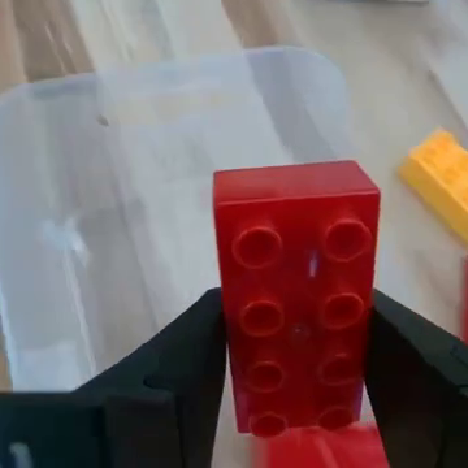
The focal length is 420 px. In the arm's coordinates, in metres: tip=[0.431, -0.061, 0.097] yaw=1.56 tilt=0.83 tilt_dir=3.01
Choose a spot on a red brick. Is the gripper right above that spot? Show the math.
Red brick: at (297, 293)
Going straight down, the gripper lands at: (288, 308)
Error right in the picture ≈ -0.004 m
Error up in the picture ≈ -0.003 m
Picture right, in the arm's axes = (cos(yaw), sin(yaw)) = (cos(1.56), sin(1.56)) = (0.011, 1.000)
Picture up, in the arm's axes = (-sin(yaw), cos(yaw)) = (-1.000, 0.011)
Move = error right · picture right + error up · picture up = -0.004 · (0.011, 1.000) + (-0.003) · (-1.000, 0.011) = (0.003, -0.004) m
Goal = tip + move = (0.431, -0.061) + (0.003, -0.004) = (0.434, -0.065) m
Length of the move = √(0.003² + (-0.004)²) = 0.005 m
Lined up (within 0.02 m)? 0.005 < 0.02, so yes
